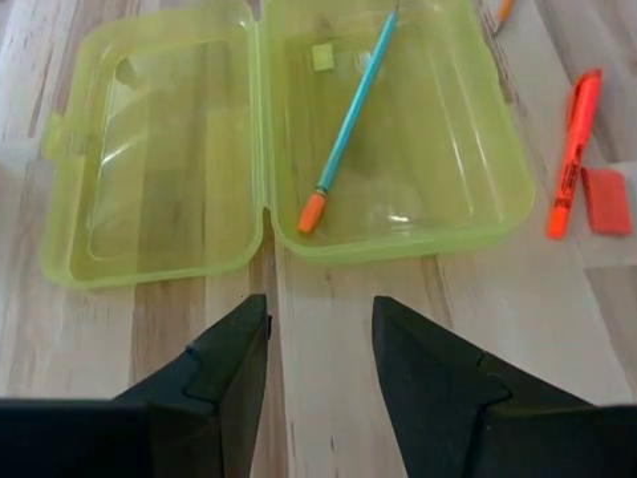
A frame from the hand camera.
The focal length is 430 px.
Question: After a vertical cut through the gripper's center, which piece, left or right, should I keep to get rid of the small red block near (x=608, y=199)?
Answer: Left

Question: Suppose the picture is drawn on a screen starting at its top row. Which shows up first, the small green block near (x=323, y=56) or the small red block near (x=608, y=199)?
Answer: The small green block

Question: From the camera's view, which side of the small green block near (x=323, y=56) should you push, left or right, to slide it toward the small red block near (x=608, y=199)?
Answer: Left

